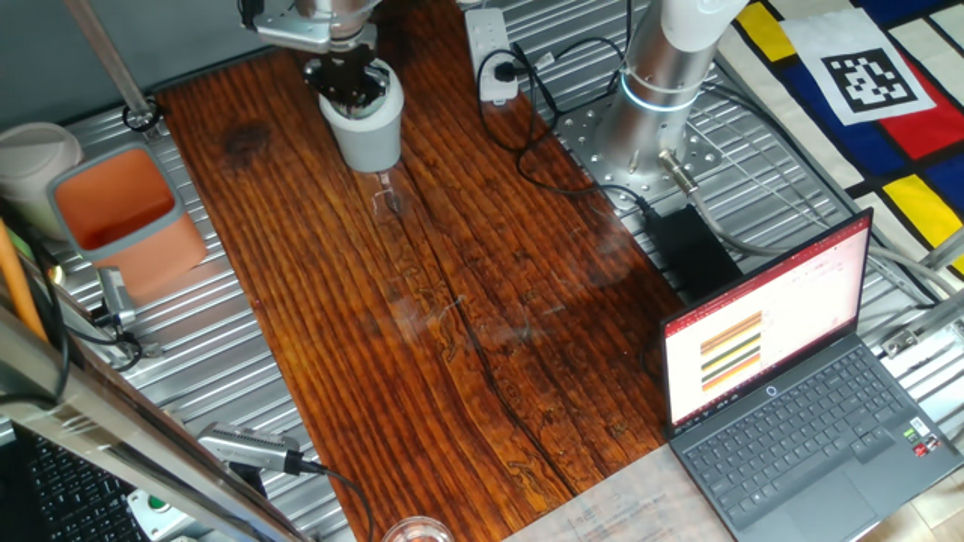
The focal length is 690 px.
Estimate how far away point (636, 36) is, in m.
1.025
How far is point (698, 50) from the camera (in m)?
0.975
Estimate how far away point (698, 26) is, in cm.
93.0
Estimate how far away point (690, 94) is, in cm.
106.8
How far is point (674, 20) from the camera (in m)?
0.922
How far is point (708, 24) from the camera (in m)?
0.929
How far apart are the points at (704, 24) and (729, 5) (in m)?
0.039
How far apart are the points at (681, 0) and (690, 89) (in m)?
0.191
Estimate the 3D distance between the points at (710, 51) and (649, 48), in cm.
8.5
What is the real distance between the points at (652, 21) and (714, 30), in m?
0.084
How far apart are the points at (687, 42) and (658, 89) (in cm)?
9.8
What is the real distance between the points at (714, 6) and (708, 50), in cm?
9.2
